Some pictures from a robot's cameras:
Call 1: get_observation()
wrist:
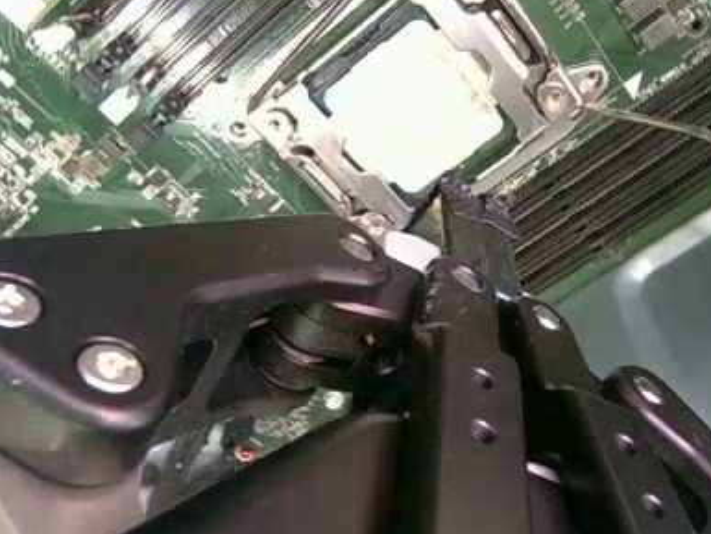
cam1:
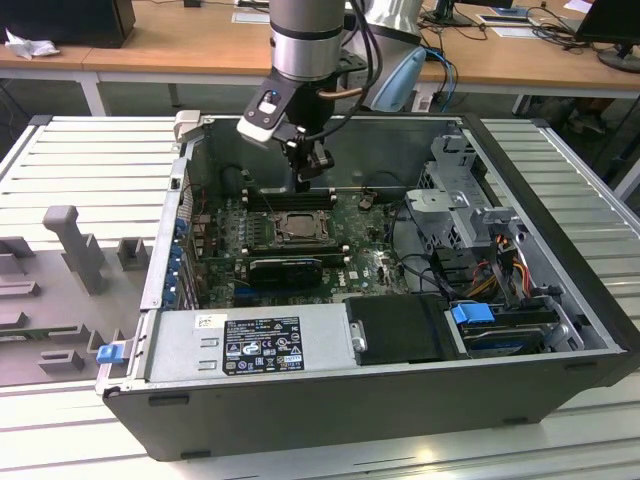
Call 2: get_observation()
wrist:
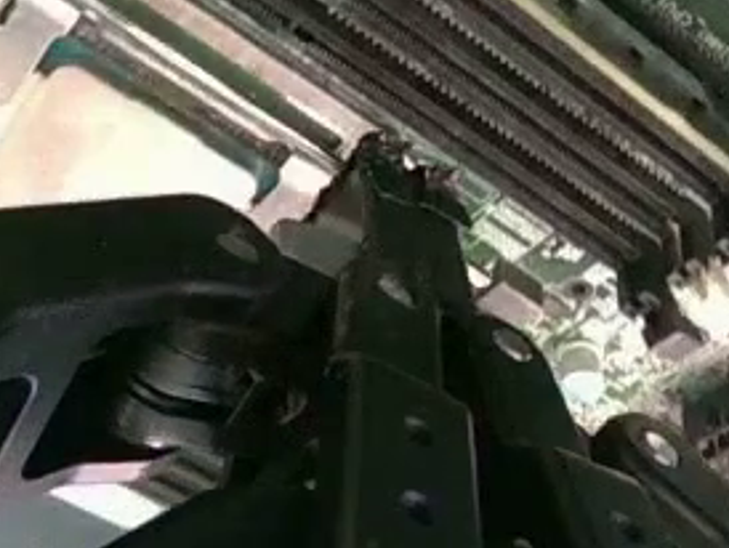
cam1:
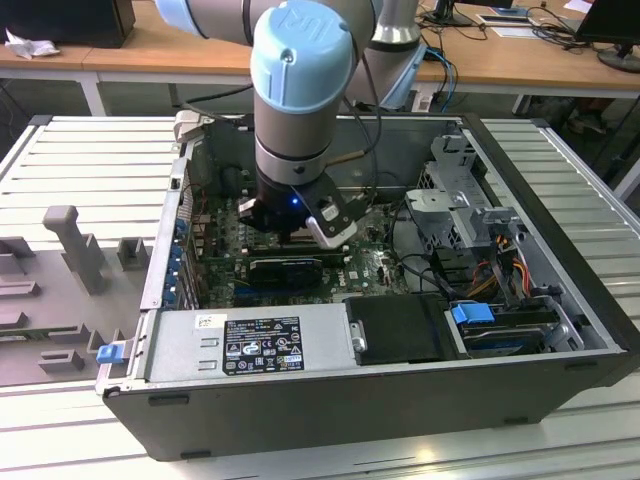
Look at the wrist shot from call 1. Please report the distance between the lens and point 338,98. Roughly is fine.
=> 8 inches, roughly.
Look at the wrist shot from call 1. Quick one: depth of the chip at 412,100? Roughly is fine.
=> Somewhere near 8 inches.
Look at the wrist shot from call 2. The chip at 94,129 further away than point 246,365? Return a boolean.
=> True
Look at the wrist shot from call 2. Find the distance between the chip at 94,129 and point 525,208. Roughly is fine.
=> Roughly 3 inches in a straight line.
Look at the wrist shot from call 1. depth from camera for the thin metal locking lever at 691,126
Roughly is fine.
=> It's roughly 9 inches from the lens.
